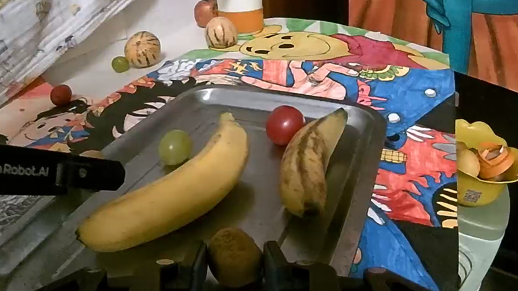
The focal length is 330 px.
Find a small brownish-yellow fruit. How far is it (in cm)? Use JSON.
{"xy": [234, 256], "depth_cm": 12.7}
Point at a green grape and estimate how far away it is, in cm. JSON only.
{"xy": [175, 147], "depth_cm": 24.5}
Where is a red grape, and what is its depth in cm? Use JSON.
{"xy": [284, 125], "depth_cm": 24.8}
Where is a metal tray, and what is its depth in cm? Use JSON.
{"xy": [363, 148], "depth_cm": 22.8}
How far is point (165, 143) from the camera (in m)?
0.247
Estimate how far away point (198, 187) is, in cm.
19.0
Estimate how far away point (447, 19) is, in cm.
54.3
